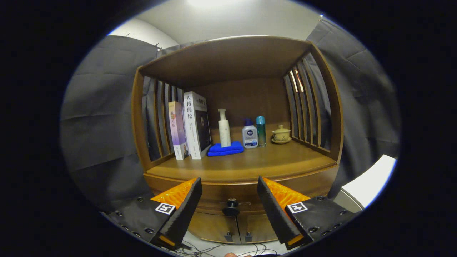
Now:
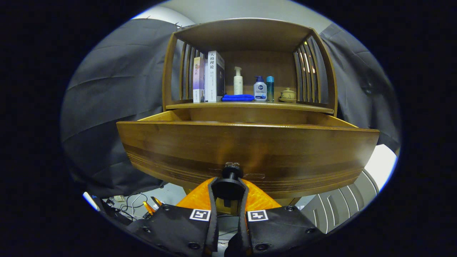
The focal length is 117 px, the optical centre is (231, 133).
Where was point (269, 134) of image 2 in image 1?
[250, 190]
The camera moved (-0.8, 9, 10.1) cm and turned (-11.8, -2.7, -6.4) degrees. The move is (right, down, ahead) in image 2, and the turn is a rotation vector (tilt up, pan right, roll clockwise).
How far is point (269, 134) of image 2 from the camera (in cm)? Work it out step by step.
Match in image 1: (250, 190)
Lens distortion: too large to triangulate
Depth by eye ~ 12.9 cm
